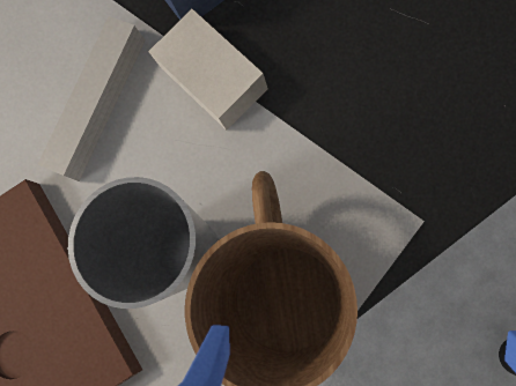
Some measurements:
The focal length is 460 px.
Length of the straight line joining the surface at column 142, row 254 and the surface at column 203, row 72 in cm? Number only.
13.9

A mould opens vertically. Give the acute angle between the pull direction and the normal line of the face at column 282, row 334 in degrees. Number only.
0

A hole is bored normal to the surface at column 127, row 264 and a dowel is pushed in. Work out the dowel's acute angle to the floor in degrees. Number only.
6

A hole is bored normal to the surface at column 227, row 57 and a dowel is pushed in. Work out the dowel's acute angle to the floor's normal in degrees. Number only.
0

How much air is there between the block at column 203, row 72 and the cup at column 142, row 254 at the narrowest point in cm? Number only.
7.1

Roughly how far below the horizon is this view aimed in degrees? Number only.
76

